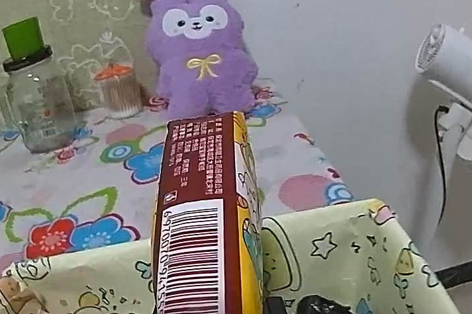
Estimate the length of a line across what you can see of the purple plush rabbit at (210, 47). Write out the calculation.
Physical span ≈ 12.1 cm
Edges: (156, 61), (242, 40)
Span in the image = √((242 − 156)² + (61 − 40)²) = 89 px
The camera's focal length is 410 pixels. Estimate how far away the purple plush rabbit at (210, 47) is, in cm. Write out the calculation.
Depth = focal length × physical span ÷ span in the image = 410 × 12.1 ÷ 89 = 55.7 cm
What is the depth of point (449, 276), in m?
1.065
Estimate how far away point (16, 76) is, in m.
0.477
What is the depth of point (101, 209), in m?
0.398
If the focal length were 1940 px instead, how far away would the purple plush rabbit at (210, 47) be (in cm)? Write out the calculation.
Depth = focal length × physical span ÷ span in the image = 1940 × 12.1 ÷ 89 = 263.8 cm
